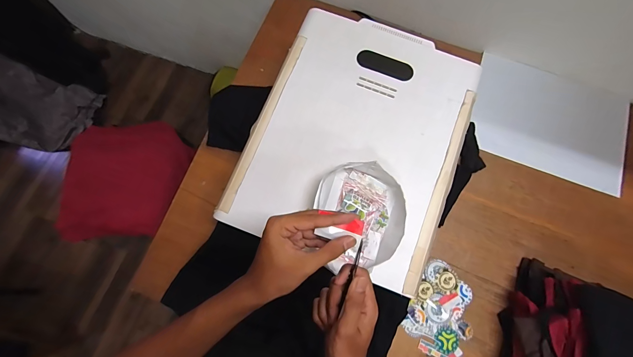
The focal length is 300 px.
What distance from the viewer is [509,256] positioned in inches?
28.03

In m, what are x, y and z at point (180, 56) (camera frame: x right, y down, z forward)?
(-0.784, -0.702, 1.721)

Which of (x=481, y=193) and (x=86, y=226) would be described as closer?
(x=481, y=193)

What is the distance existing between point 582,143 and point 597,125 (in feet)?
0.19

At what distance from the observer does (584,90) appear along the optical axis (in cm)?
83.9

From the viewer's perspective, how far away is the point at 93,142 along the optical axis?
3.105 feet

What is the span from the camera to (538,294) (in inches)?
24.67

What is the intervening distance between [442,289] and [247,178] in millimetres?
506

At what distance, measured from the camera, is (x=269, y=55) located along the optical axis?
2.712 feet

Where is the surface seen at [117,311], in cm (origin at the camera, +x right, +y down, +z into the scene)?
(-91.2, 60.9, 136.6)

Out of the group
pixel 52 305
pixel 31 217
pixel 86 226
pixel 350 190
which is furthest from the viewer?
pixel 31 217

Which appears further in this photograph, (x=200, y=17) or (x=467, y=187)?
(x=200, y=17)

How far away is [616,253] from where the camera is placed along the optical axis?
2.333ft

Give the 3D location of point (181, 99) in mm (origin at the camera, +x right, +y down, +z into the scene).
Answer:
(-768, -450, 1698)

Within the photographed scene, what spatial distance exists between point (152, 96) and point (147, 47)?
0.865 feet

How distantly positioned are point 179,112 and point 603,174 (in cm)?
180.1

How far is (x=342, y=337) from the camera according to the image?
34.4 cm

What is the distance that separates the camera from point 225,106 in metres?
0.76

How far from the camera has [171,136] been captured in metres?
1.06

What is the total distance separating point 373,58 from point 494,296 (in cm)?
60.1

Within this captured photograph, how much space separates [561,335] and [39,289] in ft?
6.15

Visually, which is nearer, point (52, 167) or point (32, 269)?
point (32, 269)

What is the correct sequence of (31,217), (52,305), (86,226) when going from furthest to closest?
(31,217)
(52,305)
(86,226)
